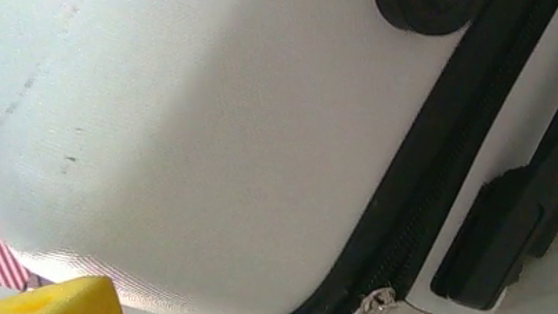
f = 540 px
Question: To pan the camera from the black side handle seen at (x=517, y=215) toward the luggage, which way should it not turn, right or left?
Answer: right

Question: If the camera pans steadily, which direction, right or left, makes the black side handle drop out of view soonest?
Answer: left

